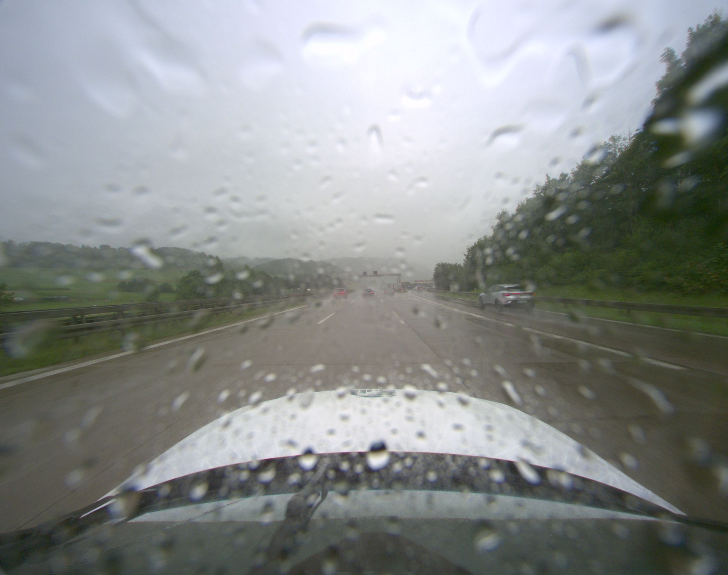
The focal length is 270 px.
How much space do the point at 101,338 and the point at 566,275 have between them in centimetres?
2862

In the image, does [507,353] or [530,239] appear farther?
[530,239]

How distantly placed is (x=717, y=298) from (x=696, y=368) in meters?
12.1

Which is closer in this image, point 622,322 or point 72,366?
point 72,366

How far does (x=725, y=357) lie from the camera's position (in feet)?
17.9

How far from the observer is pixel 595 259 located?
22123mm

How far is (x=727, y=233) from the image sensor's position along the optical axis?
43.4 feet

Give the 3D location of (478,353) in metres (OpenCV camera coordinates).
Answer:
(2.55, 1.55, 6.35)

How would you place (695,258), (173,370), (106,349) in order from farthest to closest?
1. (695,258)
2. (106,349)
3. (173,370)

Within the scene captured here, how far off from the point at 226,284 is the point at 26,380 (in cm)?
8044

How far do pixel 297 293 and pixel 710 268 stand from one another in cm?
3153

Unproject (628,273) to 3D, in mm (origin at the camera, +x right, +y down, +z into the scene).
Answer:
(15791, -744, 16600)

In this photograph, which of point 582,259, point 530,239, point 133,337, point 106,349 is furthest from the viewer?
point 530,239

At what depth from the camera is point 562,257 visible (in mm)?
23444

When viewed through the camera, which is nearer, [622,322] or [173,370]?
[173,370]

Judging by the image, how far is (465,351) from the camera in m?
6.55

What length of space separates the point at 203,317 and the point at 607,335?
1511 cm

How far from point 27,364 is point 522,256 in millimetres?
41682

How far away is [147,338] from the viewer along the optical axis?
8803 millimetres

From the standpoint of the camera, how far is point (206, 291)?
75699 millimetres

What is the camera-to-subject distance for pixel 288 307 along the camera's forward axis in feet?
76.0

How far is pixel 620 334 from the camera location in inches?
313

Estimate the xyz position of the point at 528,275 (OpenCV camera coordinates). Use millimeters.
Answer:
(16884, -1056, 28911)
